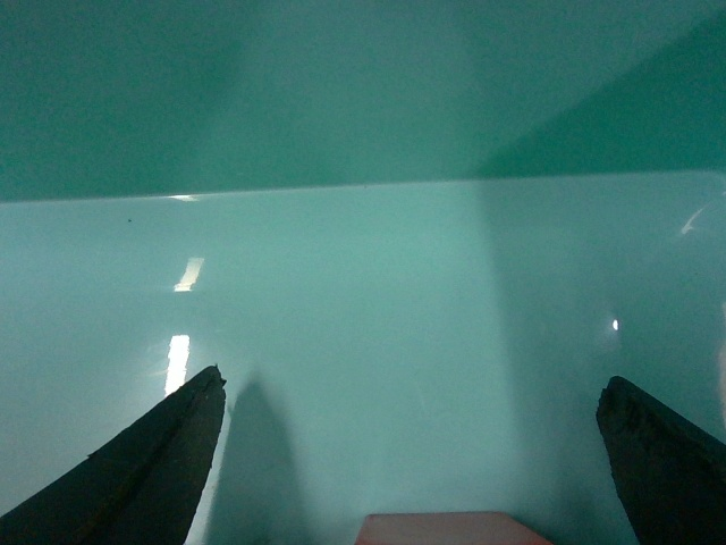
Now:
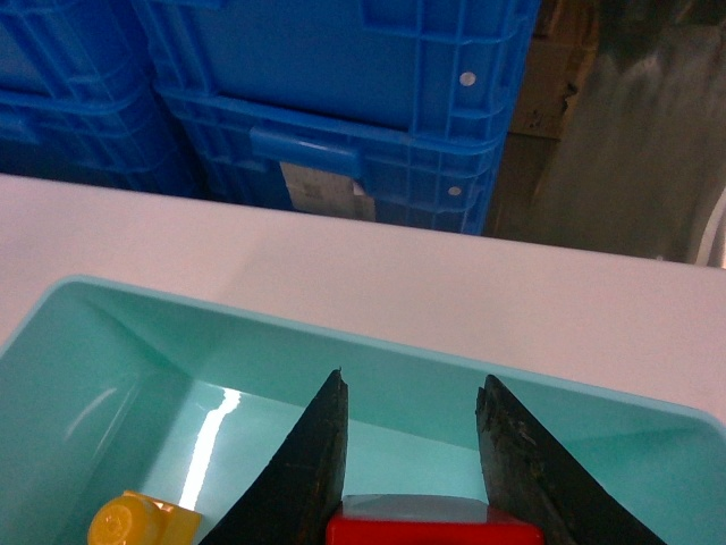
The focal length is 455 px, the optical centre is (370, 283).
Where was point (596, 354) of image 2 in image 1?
out of view
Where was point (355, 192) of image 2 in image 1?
out of view
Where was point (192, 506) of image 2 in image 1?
out of view
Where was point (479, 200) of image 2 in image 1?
out of view
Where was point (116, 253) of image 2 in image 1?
out of view
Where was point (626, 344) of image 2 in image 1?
out of view
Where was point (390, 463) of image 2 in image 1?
[292, 253]
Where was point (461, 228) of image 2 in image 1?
out of view
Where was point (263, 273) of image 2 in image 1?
out of view
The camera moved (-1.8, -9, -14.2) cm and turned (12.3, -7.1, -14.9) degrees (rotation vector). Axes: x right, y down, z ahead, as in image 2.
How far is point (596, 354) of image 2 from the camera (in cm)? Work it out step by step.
Match in image 1: out of view, so can't triangulate
Estimated depth ≈ 30.7 cm
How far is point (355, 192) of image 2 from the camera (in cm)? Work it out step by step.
Match in image 1: out of view, so can't triangulate
Estimated depth ≈ 42.3 cm
